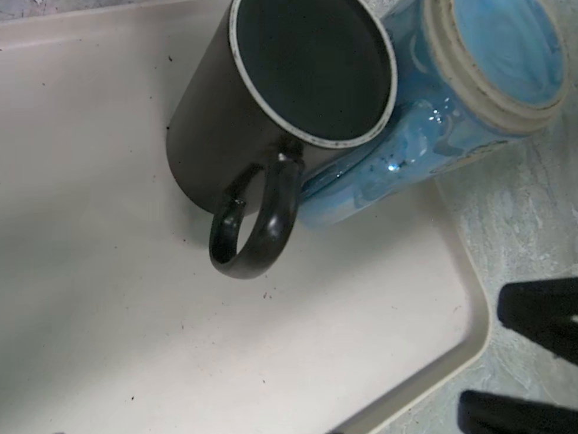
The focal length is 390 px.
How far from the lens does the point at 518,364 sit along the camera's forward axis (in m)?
0.334

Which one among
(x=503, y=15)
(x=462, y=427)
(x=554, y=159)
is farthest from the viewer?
(x=554, y=159)

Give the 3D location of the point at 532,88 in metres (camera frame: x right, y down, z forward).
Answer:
(0.099, -0.051, 0.199)

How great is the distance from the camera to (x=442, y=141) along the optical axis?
19.6cm

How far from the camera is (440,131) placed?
19.4cm

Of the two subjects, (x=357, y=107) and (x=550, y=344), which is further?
(x=357, y=107)

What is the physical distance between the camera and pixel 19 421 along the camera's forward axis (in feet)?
0.522

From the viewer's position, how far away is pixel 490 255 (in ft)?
1.150

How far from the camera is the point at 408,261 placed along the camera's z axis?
0.304 metres

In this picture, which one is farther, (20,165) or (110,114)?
(110,114)

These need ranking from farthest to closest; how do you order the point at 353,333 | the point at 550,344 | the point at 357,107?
1. the point at 353,333
2. the point at 357,107
3. the point at 550,344

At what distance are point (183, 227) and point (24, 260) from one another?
8.6cm

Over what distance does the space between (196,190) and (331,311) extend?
0.369 feet

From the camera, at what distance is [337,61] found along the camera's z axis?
0.180m

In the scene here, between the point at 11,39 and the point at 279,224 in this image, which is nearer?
the point at 279,224

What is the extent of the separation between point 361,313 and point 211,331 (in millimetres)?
104

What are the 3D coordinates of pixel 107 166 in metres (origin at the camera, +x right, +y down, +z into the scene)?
(-0.102, -0.027, 0.207)

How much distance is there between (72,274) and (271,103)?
0.127 m

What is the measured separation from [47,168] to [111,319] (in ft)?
0.275

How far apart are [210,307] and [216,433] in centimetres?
6.2

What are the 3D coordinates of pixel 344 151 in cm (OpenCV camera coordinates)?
(2.0, -2.5, 17.0)

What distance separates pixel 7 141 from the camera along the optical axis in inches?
7.18

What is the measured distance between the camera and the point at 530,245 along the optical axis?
14.87 inches
